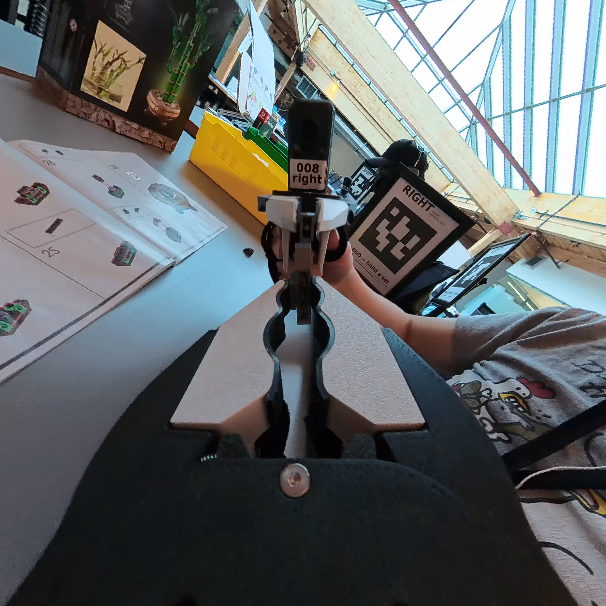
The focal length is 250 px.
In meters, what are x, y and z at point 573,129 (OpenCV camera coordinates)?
(4.955, -3.177, 4.649)

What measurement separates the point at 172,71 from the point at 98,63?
0.354ft

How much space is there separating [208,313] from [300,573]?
242mm

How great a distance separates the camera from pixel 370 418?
6.5 cm

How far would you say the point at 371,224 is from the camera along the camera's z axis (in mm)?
737

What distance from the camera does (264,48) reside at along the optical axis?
1247mm

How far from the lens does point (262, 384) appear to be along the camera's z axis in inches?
2.92

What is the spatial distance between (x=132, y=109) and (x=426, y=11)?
759.3 cm

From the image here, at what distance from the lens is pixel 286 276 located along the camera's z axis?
259mm

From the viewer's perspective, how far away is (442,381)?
0.075 m

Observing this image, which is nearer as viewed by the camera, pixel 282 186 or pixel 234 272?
pixel 234 272

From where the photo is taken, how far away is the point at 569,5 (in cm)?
385.6

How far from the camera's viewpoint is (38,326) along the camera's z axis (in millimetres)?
152

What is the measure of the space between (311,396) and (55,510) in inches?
8.02

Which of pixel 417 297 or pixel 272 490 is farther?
pixel 417 297

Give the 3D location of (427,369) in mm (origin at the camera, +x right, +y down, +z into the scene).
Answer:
(38, 21, 79)

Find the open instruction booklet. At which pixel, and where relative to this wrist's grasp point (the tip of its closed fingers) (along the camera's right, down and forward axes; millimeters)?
[82, 229], offset (-184, -47, 60)

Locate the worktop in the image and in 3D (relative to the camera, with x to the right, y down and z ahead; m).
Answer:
[98,410], at (-0.115, 0.060, 0.143)

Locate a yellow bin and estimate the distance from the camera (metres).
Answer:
[236,164], 0.541 metres

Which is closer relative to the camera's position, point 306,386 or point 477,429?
point 477,429

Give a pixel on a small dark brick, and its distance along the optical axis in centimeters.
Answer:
(248, 252), 42.4 centimeters
